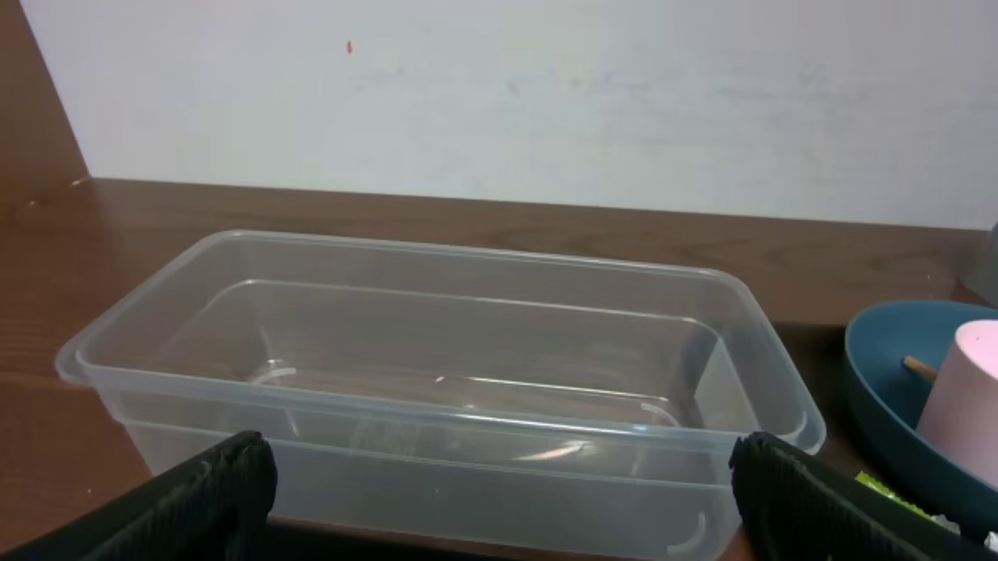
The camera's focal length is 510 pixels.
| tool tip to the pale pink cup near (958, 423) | 285 mm. |
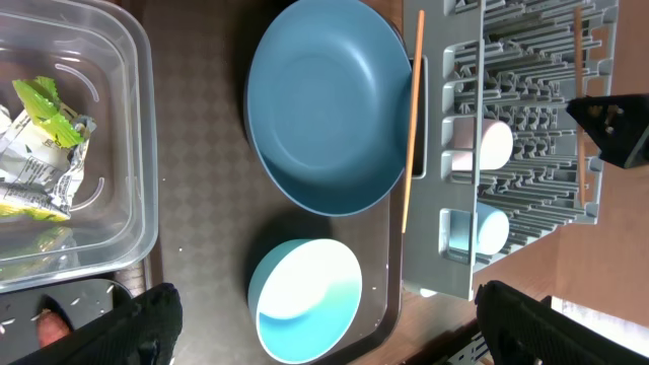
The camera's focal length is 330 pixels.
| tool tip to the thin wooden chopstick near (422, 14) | 341 mm. |
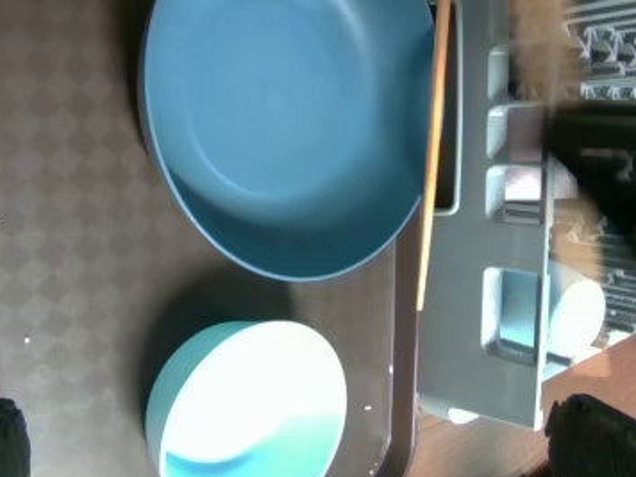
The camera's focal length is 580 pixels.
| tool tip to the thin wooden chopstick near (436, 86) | 294 mm. |
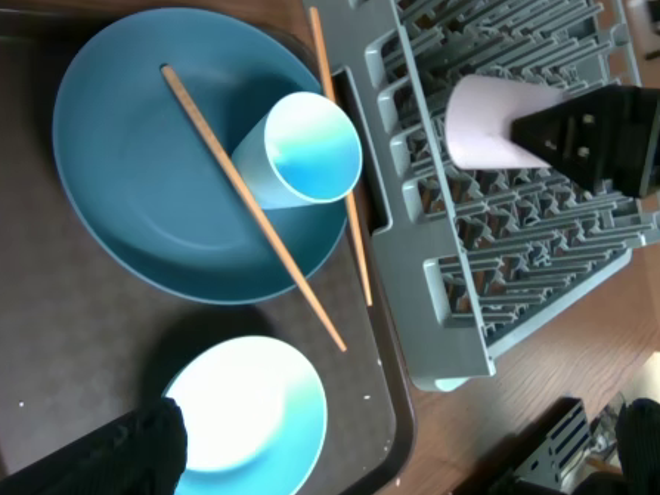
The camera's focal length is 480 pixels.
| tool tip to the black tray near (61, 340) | 286 mm. |
